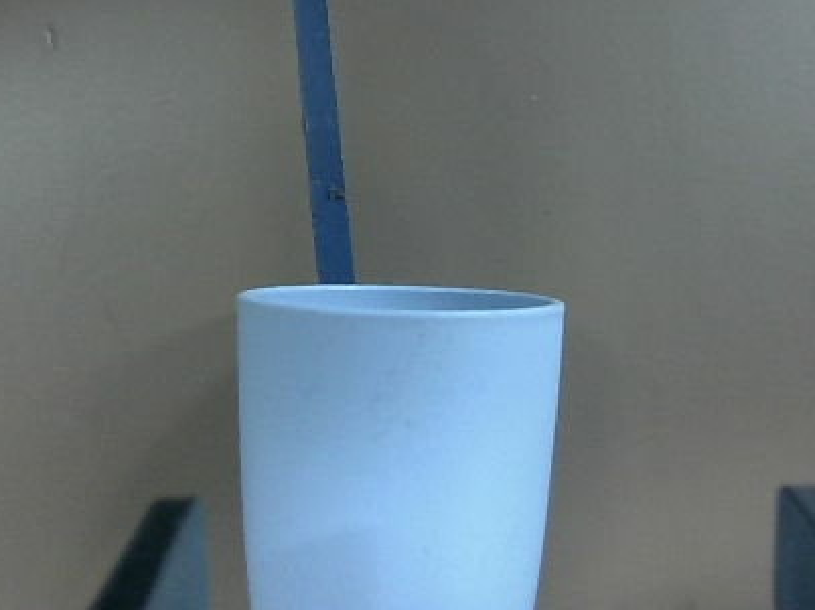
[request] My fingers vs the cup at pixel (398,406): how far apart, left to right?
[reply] Close to 1.6 centimeters to the left.
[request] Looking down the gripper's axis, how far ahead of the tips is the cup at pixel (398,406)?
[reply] Looks like 5.8 centimeters.
